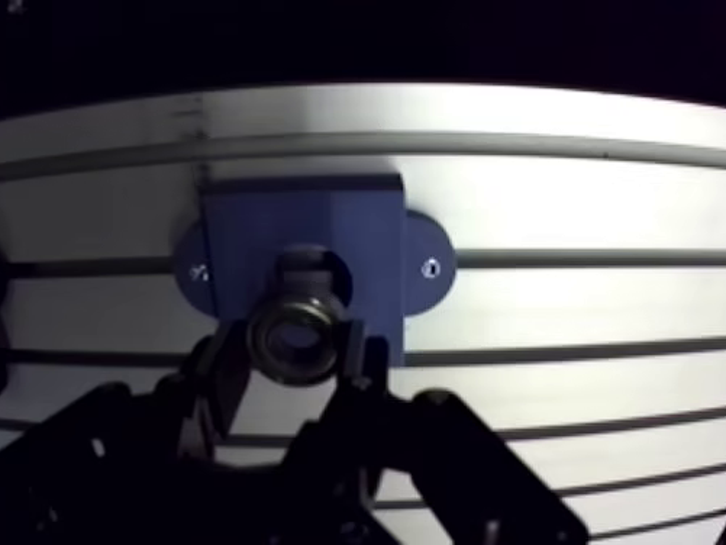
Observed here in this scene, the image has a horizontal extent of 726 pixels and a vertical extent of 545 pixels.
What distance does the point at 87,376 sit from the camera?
26.2 cm

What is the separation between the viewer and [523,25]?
0.649ft

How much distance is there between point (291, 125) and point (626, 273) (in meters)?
0.162

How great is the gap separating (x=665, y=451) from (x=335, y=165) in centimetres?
25.0

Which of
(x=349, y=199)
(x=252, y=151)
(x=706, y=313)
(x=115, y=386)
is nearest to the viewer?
(x=115, y=386)

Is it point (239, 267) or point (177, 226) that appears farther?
point (177, 226)

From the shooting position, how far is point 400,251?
0.206 meters

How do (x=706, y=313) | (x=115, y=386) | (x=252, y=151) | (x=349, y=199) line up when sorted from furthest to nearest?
(x=706, y=313) → (x=252, y=151) → (x=349, y=199) → (x=115, y=386)

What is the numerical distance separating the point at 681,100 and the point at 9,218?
1.026 feet

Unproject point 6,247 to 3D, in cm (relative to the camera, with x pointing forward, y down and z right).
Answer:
(23.4, -1.4, -17.7)

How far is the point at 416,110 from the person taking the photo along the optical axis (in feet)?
0.688

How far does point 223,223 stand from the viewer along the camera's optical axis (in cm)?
20.2

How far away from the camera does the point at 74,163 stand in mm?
223

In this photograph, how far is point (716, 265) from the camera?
0.774 feet

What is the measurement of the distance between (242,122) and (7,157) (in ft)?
0.384

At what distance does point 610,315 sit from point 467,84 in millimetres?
128

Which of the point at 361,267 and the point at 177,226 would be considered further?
the point at 177,226

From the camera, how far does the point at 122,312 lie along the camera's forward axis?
0.247 metres

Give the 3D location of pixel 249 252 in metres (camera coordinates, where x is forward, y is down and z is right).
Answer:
(0.207, -0.007, -0.043)

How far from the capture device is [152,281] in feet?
0.789

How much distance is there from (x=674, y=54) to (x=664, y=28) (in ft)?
0.041

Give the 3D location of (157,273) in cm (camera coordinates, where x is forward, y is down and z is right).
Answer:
(24.1, 0.0, -9.4)
